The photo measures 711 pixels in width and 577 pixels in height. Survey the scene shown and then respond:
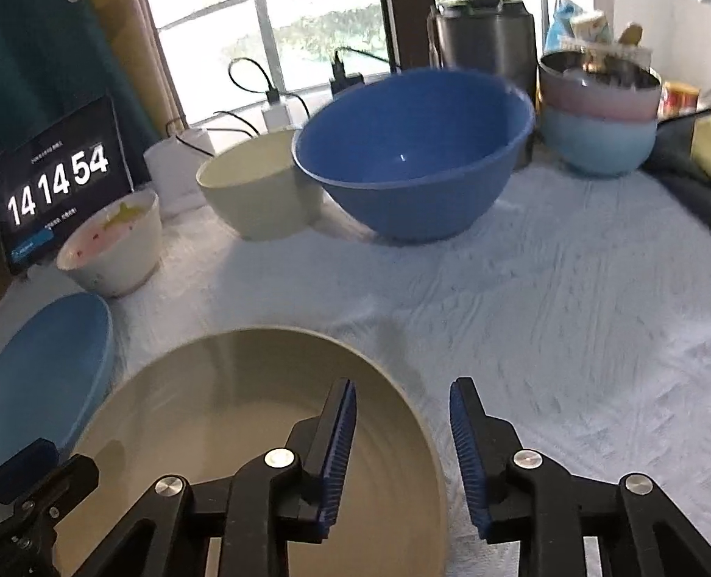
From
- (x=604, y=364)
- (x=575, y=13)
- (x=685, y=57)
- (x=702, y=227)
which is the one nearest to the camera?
(x=604, y=364)

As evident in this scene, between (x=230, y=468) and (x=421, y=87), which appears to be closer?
(x=230, y=468)

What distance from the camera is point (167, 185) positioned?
0.41 metres

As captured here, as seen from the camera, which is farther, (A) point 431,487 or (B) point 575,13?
(B) point 575,13

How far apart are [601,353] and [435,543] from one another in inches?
5.09

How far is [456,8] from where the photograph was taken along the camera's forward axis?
0.24 m

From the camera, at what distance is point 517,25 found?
225mm

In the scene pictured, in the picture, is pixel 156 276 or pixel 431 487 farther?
pixel 156 276

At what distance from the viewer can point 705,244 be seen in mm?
190

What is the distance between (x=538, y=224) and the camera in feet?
0.83

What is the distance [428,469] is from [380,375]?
4.4cm

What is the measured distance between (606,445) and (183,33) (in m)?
2.16

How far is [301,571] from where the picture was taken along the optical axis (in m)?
0.12

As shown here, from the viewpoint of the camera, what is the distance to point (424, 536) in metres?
0.11

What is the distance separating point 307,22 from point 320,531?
2031 mm

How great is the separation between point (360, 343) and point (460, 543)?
0.397 feet

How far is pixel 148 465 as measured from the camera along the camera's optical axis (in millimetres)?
168

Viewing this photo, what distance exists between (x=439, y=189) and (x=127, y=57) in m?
0.46

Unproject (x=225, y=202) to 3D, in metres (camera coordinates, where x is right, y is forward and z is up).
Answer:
(-0.102, 0.273, 0.066)

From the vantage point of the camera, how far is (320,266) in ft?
0.89

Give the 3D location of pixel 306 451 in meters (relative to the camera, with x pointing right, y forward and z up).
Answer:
(-0.013, 0.085, -0.040)

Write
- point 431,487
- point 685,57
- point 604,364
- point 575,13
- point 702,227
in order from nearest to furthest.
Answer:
point 431,487
point 604,364
point 702,227
point 575,13
point 685,57

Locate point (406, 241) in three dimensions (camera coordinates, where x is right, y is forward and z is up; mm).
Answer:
(37, 271, 34)
